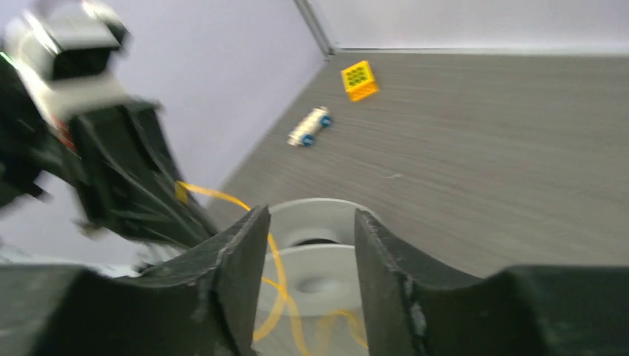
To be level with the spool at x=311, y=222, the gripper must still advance 13 cm.
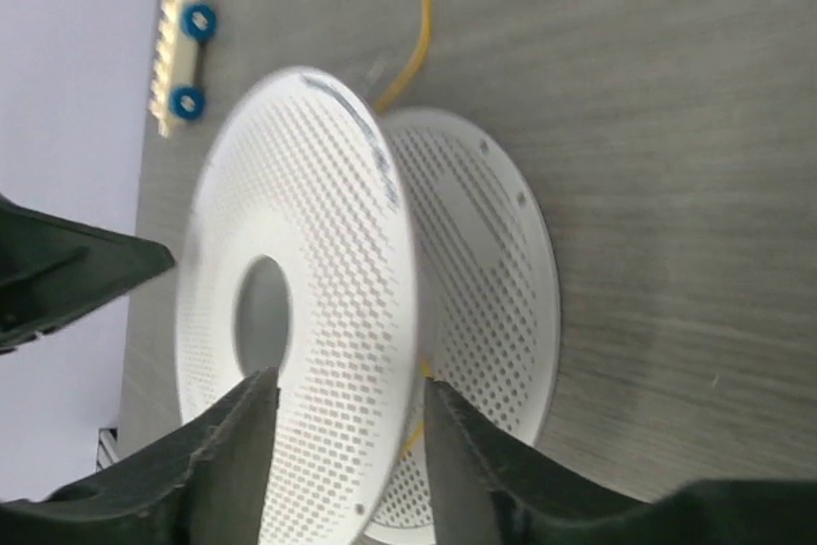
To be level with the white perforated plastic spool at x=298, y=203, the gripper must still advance 9 cm.
